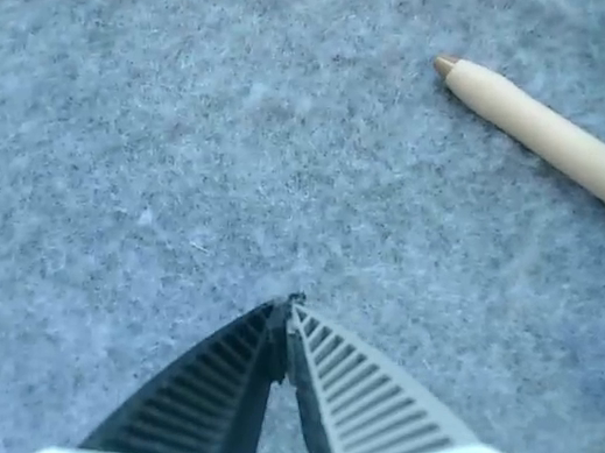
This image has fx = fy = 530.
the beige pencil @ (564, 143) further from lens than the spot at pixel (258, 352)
yes
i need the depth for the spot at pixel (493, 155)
approx. 13.9 cm
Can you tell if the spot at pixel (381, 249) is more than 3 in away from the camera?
yes
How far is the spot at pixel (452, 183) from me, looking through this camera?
approx. 14.1 cm
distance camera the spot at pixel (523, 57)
approx. 14.0 cm
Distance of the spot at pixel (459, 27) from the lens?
approx. 14.4 cm
